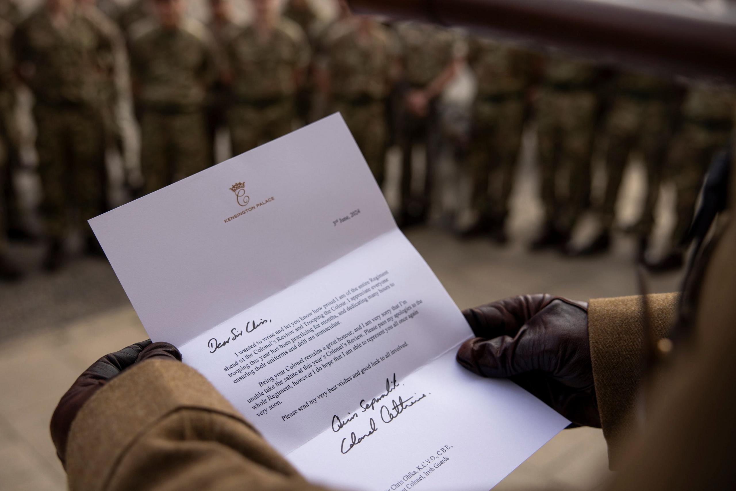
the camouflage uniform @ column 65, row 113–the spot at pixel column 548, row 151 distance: 2.81 metres
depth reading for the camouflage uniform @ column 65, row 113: 4.72 metres
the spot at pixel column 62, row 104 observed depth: 4.71 metres
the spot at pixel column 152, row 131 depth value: 4.87 metres
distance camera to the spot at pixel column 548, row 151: 5.17 metres
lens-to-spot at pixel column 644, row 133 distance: 4.81 metres
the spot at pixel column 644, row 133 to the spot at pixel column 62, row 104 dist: 3.25 metres
